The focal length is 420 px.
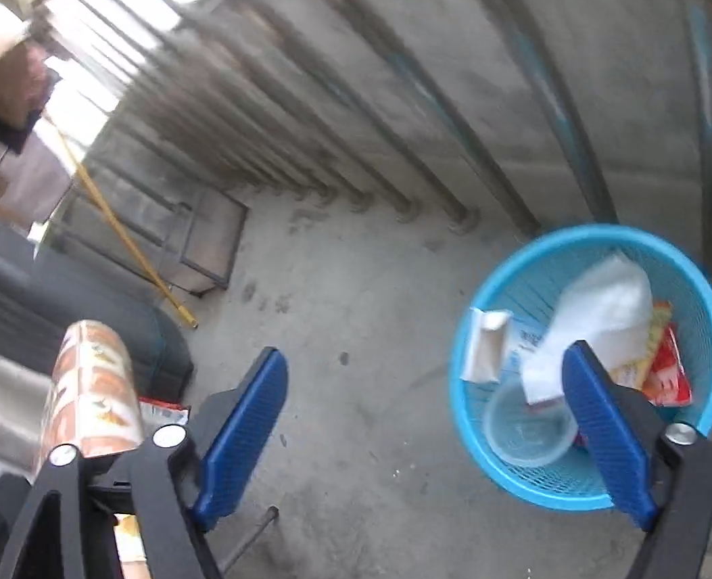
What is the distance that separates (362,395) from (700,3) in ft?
2.38

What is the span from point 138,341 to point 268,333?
0.42 meters

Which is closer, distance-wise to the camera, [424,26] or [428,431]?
[424,26]

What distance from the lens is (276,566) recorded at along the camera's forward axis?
0.70m

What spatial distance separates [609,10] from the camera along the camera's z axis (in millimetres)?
296

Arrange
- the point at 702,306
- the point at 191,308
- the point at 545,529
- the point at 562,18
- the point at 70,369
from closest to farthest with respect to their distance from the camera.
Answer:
the point at 702,306 < the point at 562,18 < the point at 545,529 < the point at 70,369 < the point at 191,308

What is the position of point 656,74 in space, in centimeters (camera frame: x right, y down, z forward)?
(33.0, -23.7, 33.1)

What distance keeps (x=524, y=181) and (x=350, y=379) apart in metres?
0.48

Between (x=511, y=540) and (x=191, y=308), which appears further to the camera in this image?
(x=191, y=308)

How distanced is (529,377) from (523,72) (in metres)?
0.26

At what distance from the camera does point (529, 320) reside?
0.41m

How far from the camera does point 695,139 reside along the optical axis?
14.61 inches

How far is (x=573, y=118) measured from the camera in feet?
1.04

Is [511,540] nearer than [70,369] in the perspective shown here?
Yes

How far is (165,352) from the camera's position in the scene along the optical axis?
1154 mm

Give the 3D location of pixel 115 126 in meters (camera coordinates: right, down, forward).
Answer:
(-0.970, -0.592, 1.353)

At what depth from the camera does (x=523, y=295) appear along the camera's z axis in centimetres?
39.4

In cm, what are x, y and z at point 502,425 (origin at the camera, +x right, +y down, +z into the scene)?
(13.4, 13.1, 36.3)

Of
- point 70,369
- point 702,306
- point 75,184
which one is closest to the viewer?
point 702,306

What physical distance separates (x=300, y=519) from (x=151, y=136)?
145.0 cm

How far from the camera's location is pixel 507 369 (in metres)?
0.37

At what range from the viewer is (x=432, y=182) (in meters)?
0.65

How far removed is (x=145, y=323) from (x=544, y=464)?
3.769 feet
